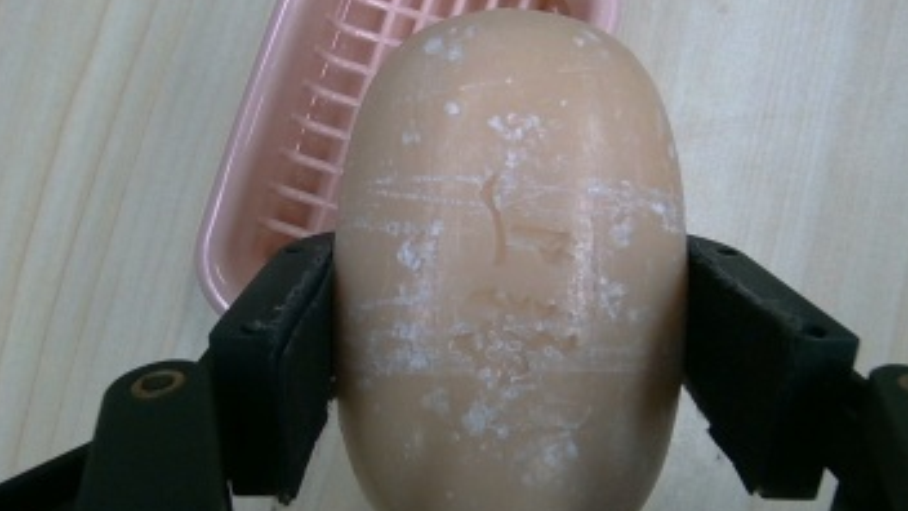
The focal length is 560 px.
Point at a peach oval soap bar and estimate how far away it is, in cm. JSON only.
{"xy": [512, 230], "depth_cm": 7.3}
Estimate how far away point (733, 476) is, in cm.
16.5
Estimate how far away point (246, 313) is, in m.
0.070
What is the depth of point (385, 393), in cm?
7.6
